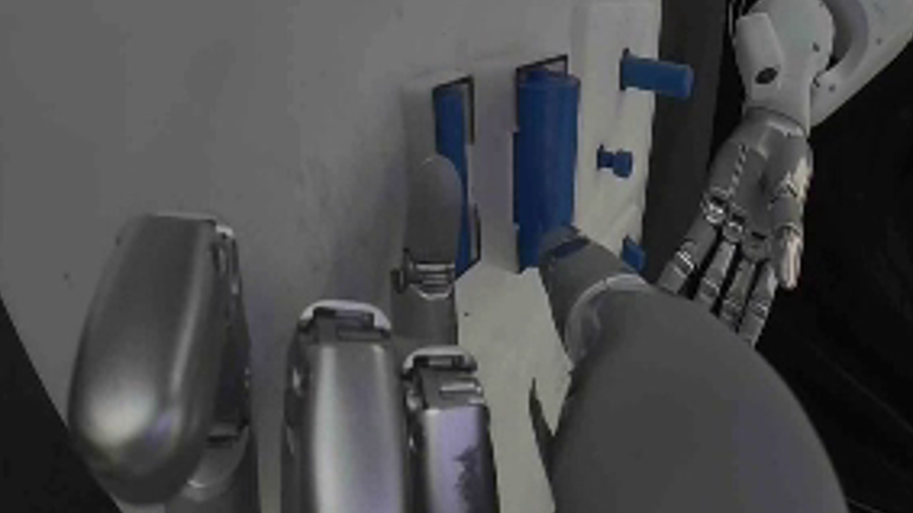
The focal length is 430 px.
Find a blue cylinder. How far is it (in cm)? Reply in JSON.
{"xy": [546, 101], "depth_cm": 14.6}
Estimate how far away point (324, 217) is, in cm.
11.6
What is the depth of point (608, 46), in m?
0.225
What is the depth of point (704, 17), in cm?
44.4
